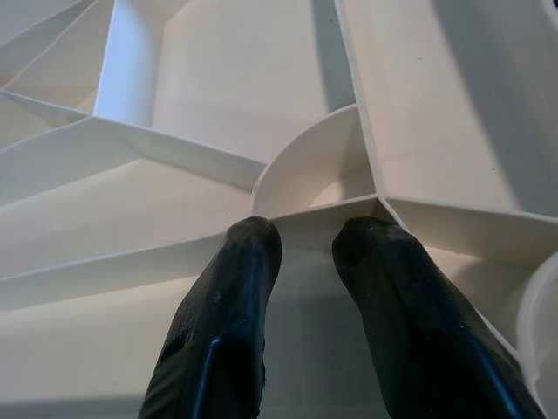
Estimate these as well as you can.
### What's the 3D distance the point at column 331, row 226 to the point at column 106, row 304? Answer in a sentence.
It comes to 102 mm.

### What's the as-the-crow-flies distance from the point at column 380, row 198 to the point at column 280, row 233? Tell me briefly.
Close to 30 mm.

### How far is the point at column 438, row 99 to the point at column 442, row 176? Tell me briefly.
approx 32 mm

